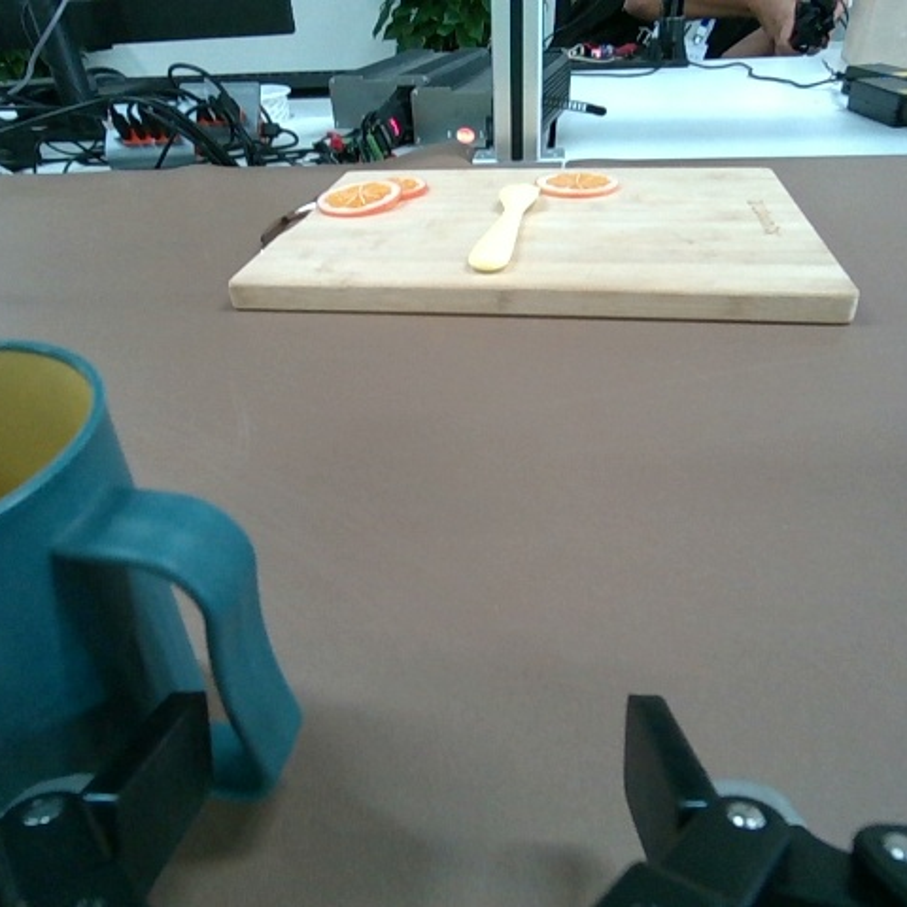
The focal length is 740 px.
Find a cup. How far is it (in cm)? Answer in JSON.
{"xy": [17, 632], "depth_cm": 11.9}
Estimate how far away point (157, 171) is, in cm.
70.4
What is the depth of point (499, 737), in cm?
18.4
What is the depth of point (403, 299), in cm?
39.3
